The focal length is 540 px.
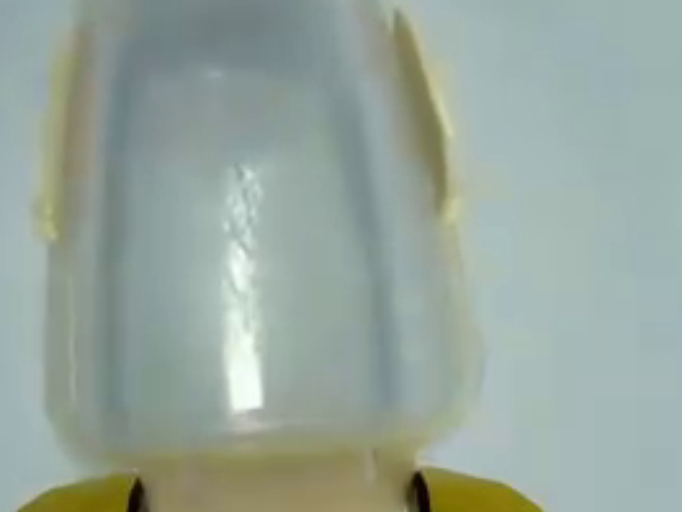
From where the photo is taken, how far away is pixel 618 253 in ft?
0.796

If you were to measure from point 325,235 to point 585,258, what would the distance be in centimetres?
12.7

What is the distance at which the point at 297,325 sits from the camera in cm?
18.3

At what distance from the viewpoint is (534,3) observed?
0.296m

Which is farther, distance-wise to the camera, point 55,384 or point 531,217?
point 531,217

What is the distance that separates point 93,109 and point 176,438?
0.136 meters

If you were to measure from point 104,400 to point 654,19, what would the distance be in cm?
41.2

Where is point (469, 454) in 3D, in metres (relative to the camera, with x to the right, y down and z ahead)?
(0.051, 0.077, 0.198)

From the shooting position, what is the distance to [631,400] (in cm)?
21.8

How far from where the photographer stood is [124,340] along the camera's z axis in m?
0.172

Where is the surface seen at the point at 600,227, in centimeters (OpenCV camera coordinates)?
(12.8, -1.2, 24.6)

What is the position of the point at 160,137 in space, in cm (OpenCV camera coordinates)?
(-7.0, -4.6, 20.1)

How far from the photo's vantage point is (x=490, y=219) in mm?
234

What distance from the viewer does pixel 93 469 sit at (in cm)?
16.4

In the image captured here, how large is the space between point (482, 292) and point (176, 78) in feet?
0.511

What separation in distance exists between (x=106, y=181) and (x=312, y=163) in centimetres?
8.0

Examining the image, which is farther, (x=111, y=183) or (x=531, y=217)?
(x=531, y=217)

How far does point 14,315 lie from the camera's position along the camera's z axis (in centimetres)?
18.3

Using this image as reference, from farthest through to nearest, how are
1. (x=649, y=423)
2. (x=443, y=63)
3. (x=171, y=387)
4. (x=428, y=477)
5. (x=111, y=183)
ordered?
(x=443, y=63) > (x=649, y=423) > (x=111, y=183) > (x=171, y=387) > (x=428, y=477)

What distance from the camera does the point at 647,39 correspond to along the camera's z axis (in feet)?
1.019

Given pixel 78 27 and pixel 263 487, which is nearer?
pixel 263 487

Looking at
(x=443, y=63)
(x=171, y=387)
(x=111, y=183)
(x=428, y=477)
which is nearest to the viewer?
(x=428, y=477)

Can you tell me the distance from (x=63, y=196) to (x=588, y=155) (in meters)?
0.248
